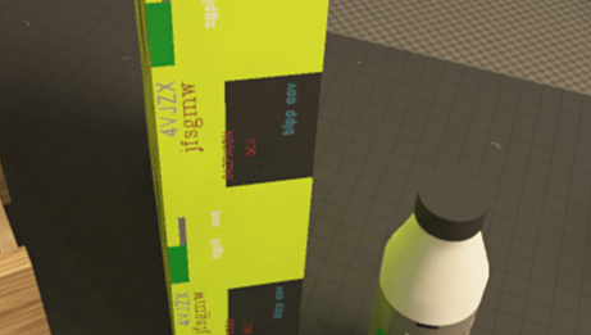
Is the bottle at (427, 298) in excess of 200 millimetres from the lens?
yes

Estimate the distance that separates the bottle at (427, 298) and the point at (471, 274). (in mm) Roughly is fine. Say it as you would aloud.
twenty-two millimetres

Pick the farther one: the point at (60, 294) or the point at (426, 236).
the point at (60, 294)

I want to know how far the point at (507, 111) is from the camera. (in mm) Roughly is fine. Say it as you would aloud.
six hundred nineteen millimetres

